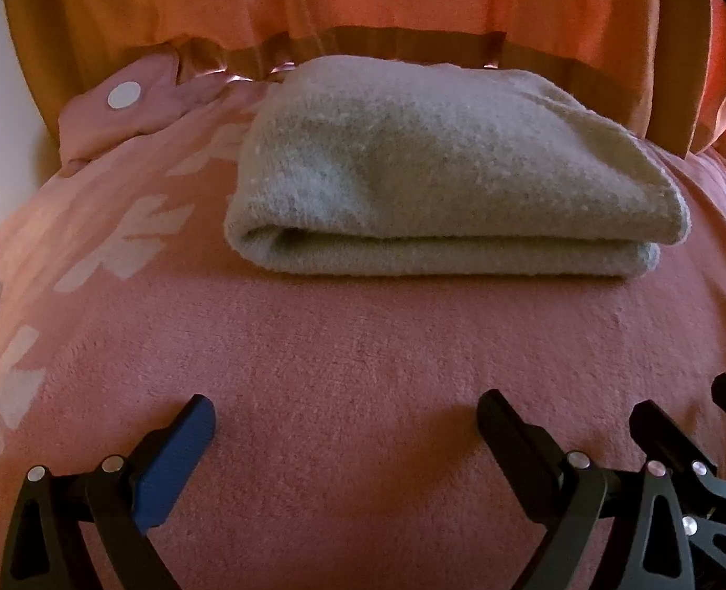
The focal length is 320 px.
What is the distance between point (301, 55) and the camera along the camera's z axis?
1.262ft

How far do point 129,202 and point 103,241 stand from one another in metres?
0.050

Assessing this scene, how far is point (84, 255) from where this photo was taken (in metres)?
0.191

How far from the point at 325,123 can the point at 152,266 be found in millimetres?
140

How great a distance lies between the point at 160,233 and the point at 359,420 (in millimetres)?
187

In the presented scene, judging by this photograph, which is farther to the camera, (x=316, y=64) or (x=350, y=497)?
(x=316, y=64)

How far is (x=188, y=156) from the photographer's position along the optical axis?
0.271 m

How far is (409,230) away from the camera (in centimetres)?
14.2

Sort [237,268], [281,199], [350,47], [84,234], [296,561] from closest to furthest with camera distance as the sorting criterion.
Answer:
[296,561] < [281,199] < [237,268] < [84,234] < [350,47]

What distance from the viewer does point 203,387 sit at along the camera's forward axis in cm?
12.6

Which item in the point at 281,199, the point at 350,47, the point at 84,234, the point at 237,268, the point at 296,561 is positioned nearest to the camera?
the point at 296,561

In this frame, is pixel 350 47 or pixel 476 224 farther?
pixel 350 47

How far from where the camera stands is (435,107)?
134 mm

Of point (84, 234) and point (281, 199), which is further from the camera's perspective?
point (84, 234)

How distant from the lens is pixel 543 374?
0.410 ft

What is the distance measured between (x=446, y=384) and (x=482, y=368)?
1.8 centimetres

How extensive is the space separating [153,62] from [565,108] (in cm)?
51.4

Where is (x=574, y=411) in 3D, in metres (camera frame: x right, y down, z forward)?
(0.093, 0.050, 0.113)

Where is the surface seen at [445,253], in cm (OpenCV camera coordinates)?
(3.8, -1.9, 14.7)

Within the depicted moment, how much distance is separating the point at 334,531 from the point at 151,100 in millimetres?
521

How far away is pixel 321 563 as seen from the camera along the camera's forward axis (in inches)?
3.29

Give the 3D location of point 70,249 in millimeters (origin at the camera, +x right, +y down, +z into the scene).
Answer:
(-260, -44, 200)

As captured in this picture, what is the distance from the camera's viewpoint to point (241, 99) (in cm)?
37.2
